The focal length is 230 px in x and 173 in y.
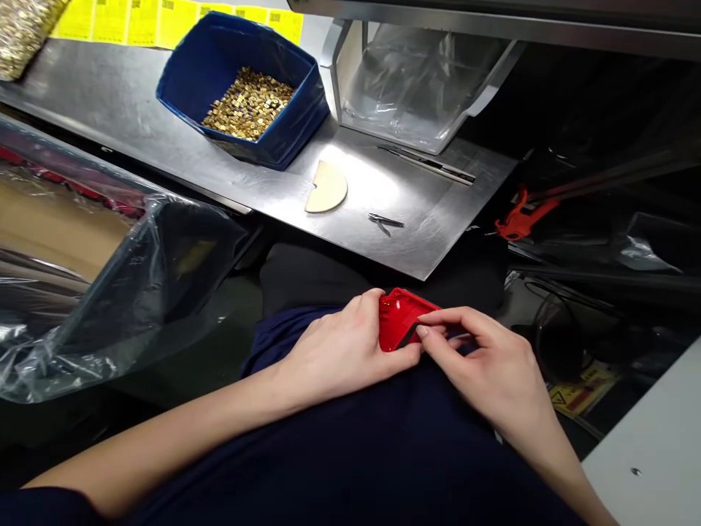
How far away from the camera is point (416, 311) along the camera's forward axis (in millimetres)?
281

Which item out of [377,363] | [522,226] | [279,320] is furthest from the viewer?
[522,226]

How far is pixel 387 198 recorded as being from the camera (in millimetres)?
364

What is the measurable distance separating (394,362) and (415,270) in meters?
0.197

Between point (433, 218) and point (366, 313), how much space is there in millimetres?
233

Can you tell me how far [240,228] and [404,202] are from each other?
295 millimetres

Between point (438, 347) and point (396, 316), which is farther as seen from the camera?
point (396, 316)

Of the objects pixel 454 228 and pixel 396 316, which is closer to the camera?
pixel 396 316

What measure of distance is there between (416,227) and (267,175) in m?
0.255

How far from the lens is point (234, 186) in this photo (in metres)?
0.373

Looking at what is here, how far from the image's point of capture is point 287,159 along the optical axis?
0.347m

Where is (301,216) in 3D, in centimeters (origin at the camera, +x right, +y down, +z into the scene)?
(-7.6, -9.6, 36.9)

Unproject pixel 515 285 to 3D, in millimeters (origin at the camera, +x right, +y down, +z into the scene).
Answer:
(680, 121, 916)

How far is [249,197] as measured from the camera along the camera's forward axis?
0.373 meters

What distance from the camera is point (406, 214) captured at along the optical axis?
1.187 ft

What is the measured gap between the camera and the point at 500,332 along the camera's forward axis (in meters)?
0.184

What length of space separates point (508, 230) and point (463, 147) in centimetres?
20.8

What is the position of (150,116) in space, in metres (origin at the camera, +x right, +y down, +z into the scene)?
(-0.306, -0.298, 0.372)

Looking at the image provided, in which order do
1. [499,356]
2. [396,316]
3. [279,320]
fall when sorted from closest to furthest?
1. [499,356]
2. [396,316]
3. [279,320]

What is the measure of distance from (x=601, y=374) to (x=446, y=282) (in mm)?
1249

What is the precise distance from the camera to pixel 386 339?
287 millimetres

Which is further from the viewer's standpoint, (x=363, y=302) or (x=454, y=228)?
(x=454, y=228)

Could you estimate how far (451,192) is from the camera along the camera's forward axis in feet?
1.164
